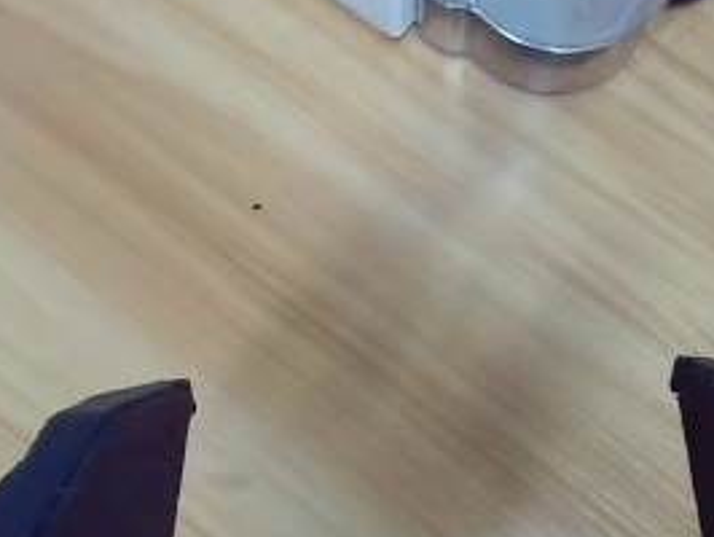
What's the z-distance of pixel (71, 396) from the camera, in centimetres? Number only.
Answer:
26.5
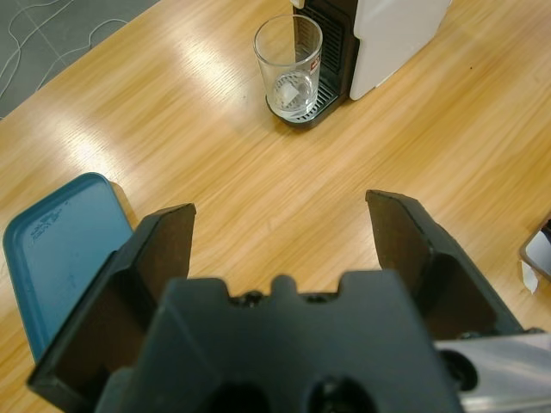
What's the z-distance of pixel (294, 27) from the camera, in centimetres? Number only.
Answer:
28.4
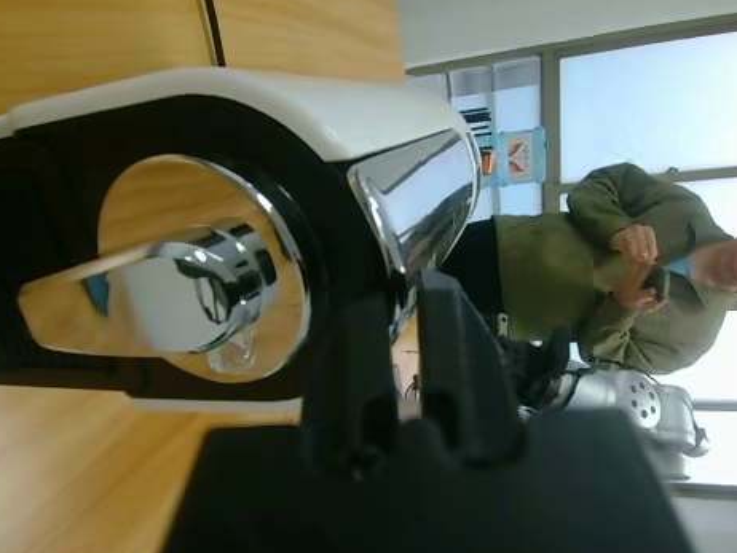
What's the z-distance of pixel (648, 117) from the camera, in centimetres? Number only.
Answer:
216.7
